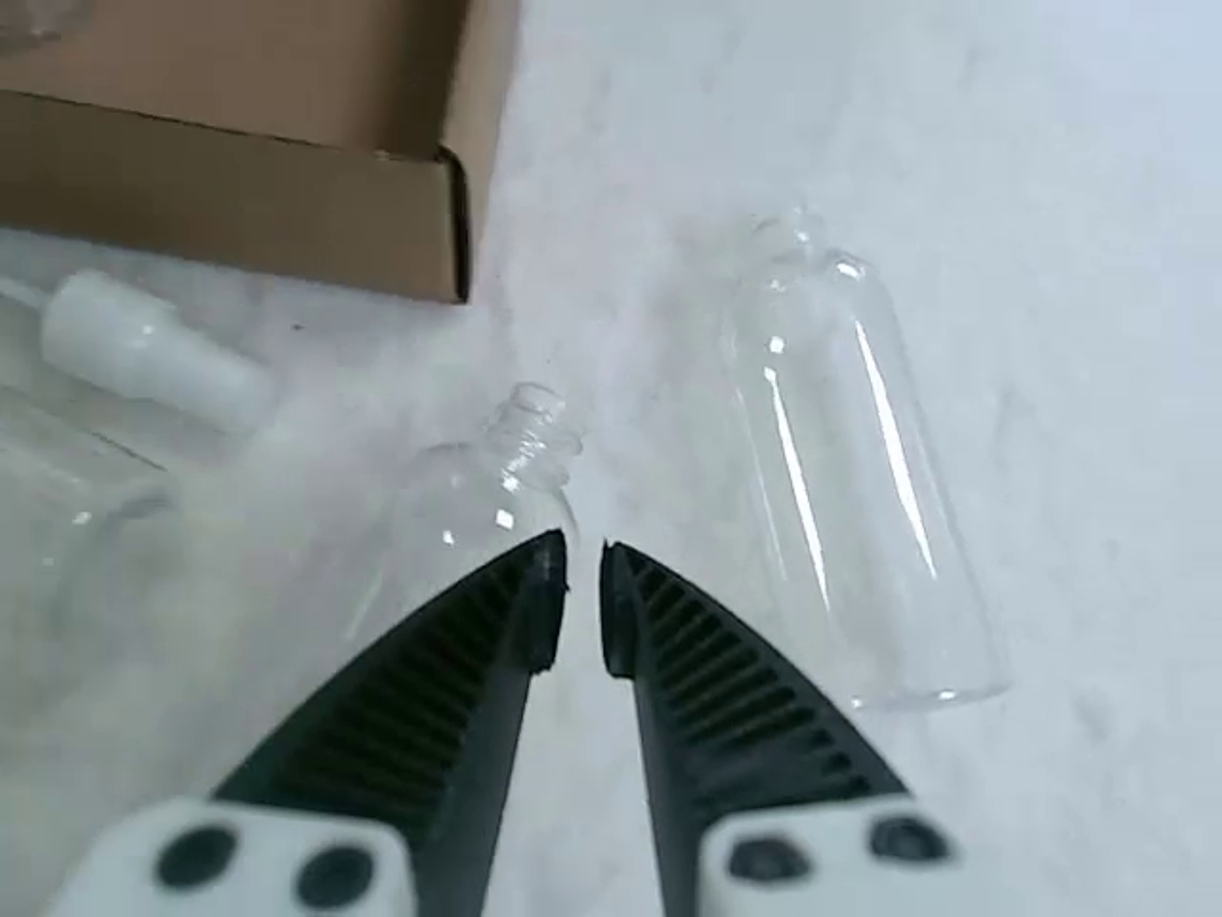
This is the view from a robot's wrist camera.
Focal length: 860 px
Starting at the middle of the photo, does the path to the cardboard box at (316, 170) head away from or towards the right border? away from
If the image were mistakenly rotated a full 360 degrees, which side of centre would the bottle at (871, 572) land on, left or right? right
